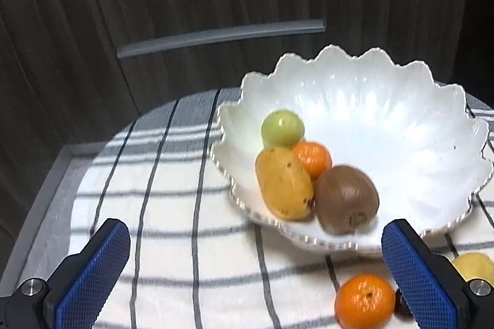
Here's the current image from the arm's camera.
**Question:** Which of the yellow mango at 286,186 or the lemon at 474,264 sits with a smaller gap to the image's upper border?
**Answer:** the yellow mango

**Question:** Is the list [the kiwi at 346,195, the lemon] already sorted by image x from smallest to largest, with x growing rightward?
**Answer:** yes

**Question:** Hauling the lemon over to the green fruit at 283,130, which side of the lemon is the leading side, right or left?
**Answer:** left

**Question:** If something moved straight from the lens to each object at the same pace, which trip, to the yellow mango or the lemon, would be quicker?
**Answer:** the lemon

